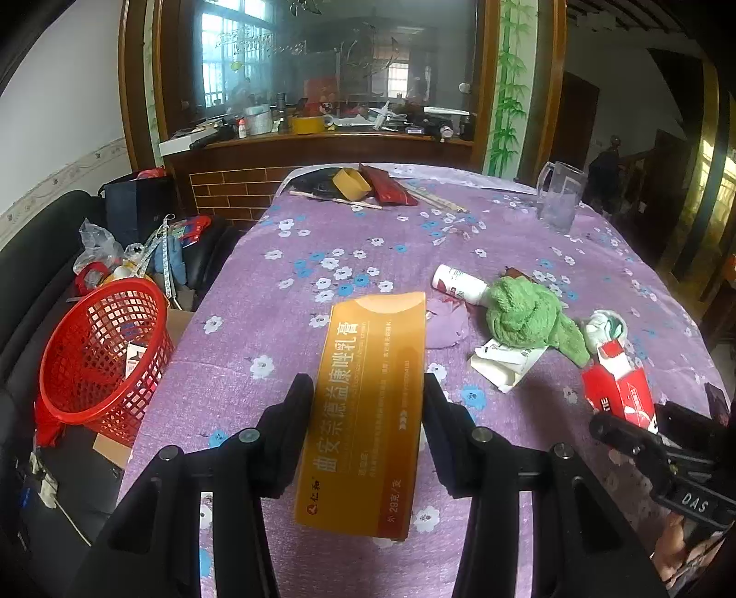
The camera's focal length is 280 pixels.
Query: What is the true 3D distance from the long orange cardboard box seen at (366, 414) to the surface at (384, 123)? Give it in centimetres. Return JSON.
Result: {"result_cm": 93.1}
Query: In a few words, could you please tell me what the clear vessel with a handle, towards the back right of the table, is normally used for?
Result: Holding or serving drinks
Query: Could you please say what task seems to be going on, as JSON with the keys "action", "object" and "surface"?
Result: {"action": "holding or moving with a gripper", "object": "orange box", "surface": "table with a purple floral cloth"}
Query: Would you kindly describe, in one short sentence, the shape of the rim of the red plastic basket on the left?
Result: The basket's rim is round.
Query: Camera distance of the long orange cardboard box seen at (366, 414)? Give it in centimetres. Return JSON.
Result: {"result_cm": 10.1}
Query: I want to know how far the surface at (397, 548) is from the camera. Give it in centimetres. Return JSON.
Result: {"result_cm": 13.6}
